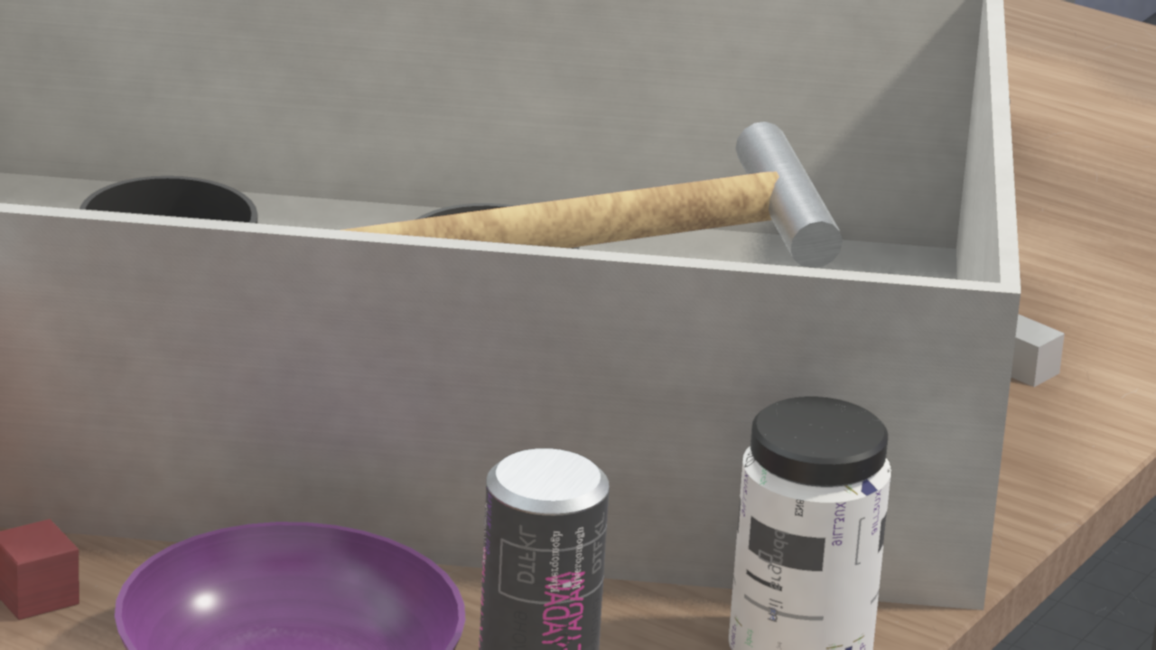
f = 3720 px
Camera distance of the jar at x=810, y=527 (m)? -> Seen from the camera, the jar at x=810, y=527 lies at a depth of 1.67m.
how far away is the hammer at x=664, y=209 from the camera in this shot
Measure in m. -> Measured from the camera, the hammer at x=664, y=209 is 1.88m away.
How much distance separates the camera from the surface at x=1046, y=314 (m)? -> Measured from the camera, the surface at x=1046, y=314 is 2.06m away.
